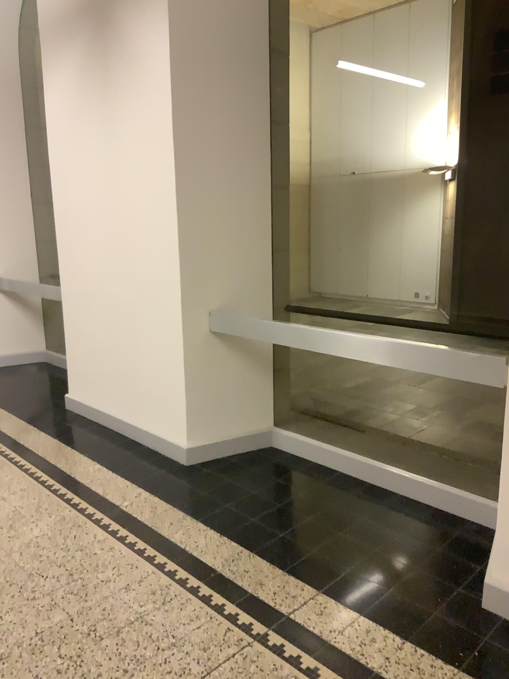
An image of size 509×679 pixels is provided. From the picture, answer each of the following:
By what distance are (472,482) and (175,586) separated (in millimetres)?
1627

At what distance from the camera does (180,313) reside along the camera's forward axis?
341 cm

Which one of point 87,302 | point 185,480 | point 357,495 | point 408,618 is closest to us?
point 408,618

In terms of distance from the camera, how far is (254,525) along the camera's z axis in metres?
2.81

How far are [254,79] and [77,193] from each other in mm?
1575

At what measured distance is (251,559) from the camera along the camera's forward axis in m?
2.53

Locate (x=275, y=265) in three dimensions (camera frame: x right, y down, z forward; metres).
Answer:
(0.14, -0.42, 3.60)

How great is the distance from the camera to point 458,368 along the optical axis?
236cm

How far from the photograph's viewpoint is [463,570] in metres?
2.43

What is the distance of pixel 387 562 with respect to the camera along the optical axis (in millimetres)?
2496

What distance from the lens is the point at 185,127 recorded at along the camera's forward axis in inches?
127

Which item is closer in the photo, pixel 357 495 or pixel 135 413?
pixel 357 495

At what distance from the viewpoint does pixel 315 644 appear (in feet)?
6.65

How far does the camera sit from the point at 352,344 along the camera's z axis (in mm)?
2721

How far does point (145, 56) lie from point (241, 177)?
2.87 feet

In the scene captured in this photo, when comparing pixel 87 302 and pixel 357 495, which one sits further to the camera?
pixel 87 302

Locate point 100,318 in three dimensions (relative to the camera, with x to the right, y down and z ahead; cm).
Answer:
(-112, -10, 414)

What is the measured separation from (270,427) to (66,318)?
1845mm

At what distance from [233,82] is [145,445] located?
92.9 inches

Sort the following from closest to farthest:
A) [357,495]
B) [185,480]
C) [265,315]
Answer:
[357,495] < [185,480] < [265,315]

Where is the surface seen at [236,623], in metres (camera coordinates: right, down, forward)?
(-0.07, 1.10, 2.14)

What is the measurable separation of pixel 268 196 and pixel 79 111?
1.50m

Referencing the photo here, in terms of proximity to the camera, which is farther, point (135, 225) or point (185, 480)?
point (135, 225)
